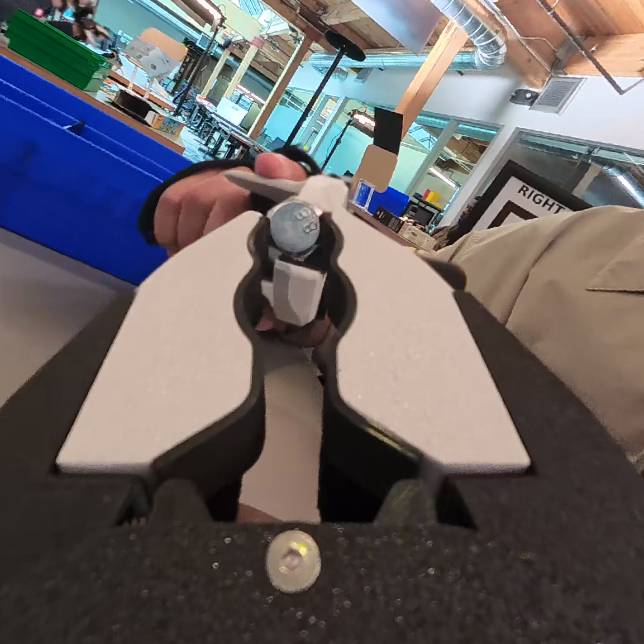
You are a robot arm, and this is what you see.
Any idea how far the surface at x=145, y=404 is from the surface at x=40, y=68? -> 174.8cm
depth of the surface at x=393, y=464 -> 7.1cm
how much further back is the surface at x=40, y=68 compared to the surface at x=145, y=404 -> 123.5cm
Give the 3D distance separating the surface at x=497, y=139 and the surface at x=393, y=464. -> 523.7cm
